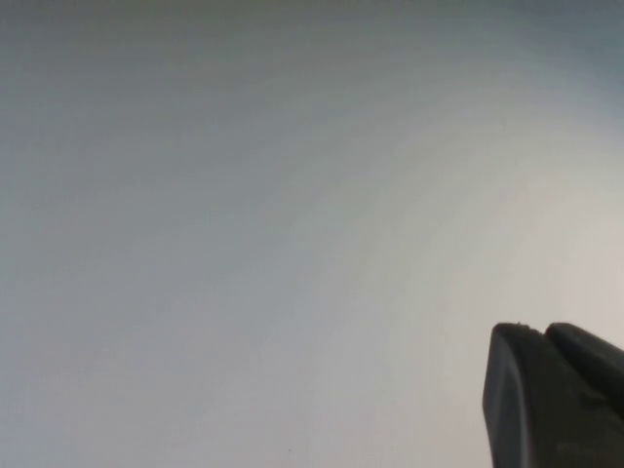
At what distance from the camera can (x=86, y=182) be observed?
0.523 metres

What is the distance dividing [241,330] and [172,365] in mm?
62

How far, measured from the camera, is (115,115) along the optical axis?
1.814 ft

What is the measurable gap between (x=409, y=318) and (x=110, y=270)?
0.865 feet

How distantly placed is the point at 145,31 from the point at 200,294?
27.7 centimetres

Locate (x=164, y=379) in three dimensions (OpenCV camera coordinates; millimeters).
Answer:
(-120, 112, 476)

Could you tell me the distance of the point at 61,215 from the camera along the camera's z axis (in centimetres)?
50.8

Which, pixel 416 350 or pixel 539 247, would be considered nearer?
pixel 416 350

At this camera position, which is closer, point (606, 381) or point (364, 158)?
point (606, 381)

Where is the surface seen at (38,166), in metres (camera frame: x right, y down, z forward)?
(-0.240, -0.065, 0.521)

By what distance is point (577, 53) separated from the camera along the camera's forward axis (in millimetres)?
704

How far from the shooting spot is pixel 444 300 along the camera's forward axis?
55.0cm

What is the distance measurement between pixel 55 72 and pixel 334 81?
0.884 ft

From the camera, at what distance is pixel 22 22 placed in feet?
1.869

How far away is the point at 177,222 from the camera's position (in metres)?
0.526

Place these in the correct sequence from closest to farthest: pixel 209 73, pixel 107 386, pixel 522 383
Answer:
pixel 522 383 → pixel 107 386 → pixel 209 73

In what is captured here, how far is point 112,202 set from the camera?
1.711ft

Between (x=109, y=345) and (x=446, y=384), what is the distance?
28.5 centimetres

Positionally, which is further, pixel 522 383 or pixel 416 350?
pixel 416 350

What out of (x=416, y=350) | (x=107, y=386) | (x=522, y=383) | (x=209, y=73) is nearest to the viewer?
(x=522, y=383)

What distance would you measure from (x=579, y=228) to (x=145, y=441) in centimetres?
45.9

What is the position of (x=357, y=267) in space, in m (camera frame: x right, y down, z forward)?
(0.040, 0.025, 0.546)

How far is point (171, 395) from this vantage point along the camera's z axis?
1.551ft
